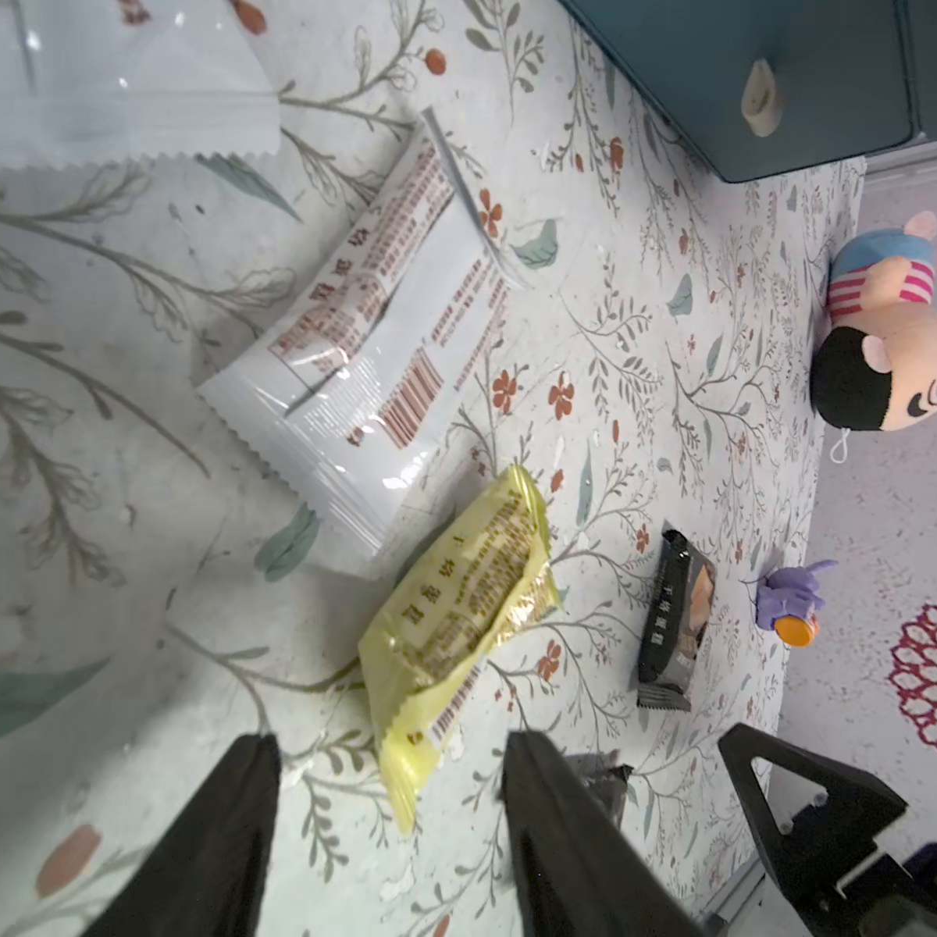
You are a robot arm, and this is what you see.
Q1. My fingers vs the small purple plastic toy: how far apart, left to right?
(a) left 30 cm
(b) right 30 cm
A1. b

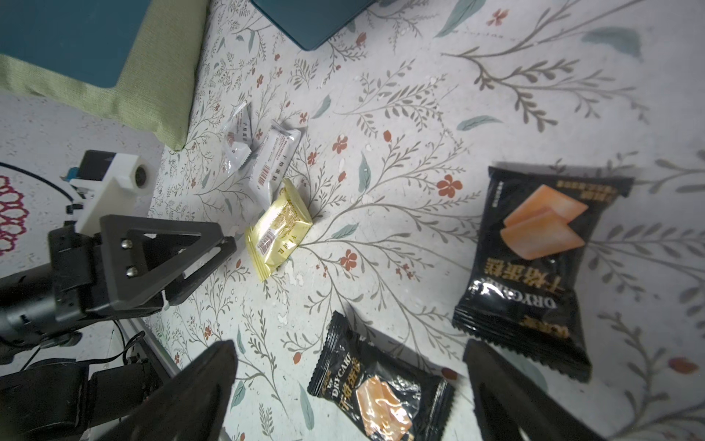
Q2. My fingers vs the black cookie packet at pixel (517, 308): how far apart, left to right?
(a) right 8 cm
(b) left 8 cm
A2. a

